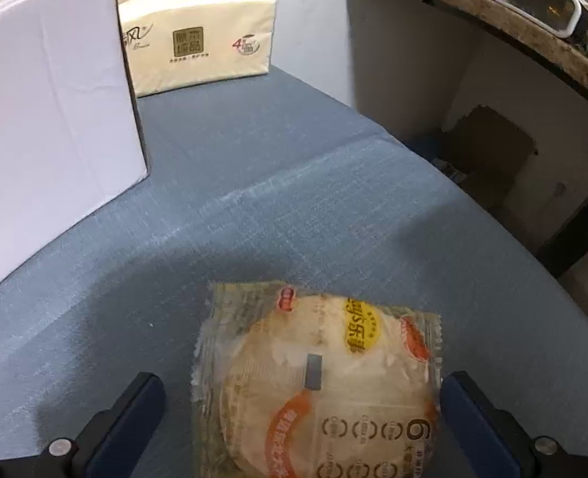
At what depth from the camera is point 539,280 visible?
162 mm

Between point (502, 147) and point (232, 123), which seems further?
point (502, 147)

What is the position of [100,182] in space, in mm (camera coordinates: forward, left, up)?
(152, 100, 32)

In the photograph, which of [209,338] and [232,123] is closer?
[209,338]

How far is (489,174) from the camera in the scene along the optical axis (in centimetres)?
102.1

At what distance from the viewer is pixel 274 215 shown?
0.551 feet

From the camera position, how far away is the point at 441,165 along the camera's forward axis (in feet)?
3.628

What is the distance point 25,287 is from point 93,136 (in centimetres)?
8.2

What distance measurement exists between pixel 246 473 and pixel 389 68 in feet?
2.569

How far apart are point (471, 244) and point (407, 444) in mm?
123

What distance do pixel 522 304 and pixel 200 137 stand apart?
0.708ft

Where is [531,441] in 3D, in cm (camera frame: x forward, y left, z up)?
(5.8, -6.1, -5.0)

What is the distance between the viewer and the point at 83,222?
155 millimetres

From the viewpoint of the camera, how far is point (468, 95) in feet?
3.158

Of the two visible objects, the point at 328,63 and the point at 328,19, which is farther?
the point at 328,63

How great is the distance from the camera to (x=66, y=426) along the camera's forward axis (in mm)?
94

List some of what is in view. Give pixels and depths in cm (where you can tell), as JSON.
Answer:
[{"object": "clear packet", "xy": [317, 391]}, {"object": "blue-grey tablecloth", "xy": [257, 205], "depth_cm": 17.1}]

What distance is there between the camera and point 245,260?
5.89 inches
